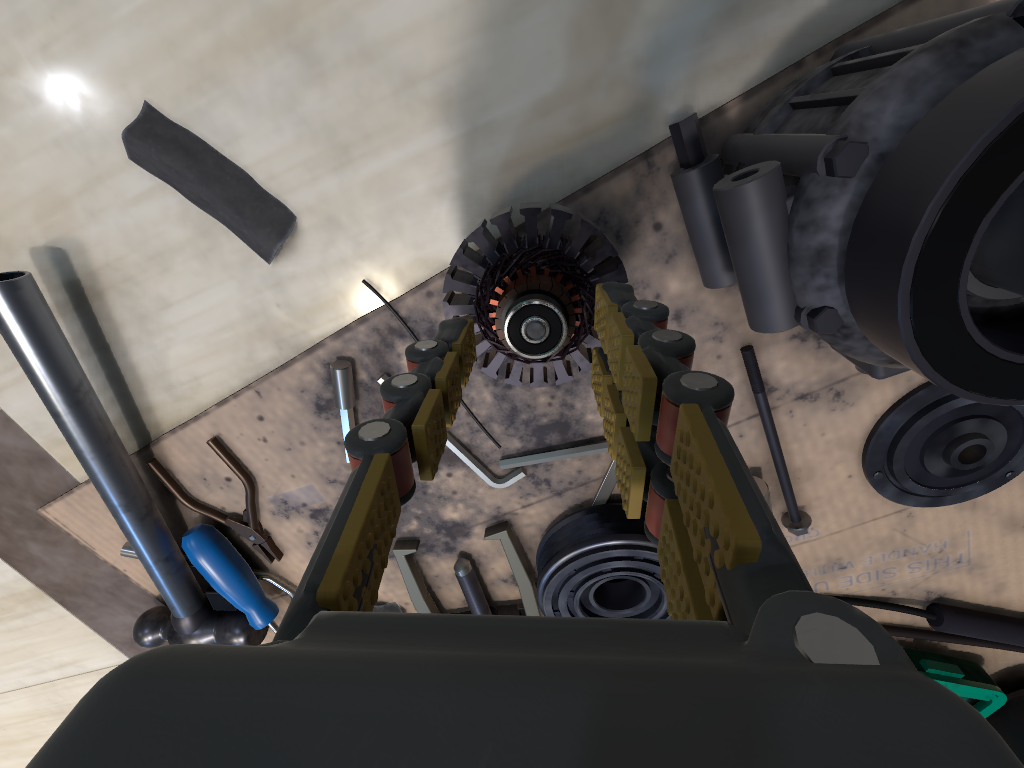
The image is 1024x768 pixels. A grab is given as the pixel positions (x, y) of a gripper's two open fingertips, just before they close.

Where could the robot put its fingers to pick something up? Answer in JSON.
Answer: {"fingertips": [[748, 449], [793, 434]]}

